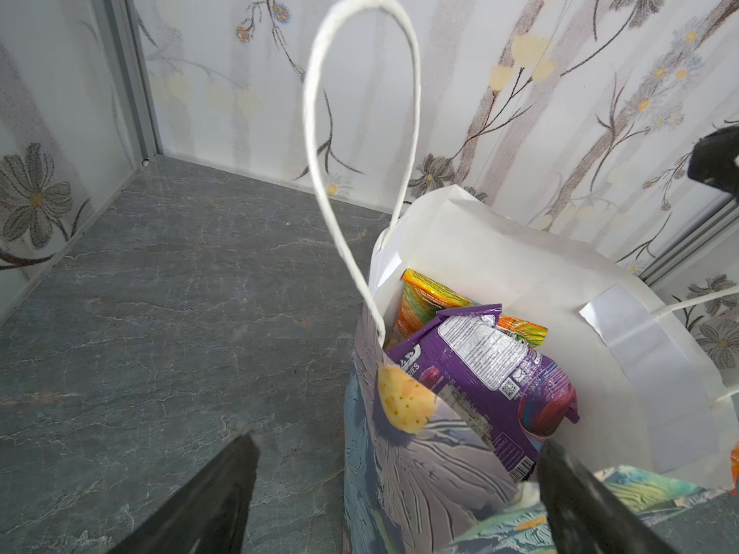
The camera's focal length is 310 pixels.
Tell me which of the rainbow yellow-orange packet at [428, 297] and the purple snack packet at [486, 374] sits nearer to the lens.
the purple snack packet
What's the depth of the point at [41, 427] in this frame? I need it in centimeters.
about 29.5 centimeters
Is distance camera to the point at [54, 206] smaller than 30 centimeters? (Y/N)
N
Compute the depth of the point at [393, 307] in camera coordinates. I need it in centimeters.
about 28.8 centimeters
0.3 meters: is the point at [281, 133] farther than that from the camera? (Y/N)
Y
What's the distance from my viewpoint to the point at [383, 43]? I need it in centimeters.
about 47.2 centimeters
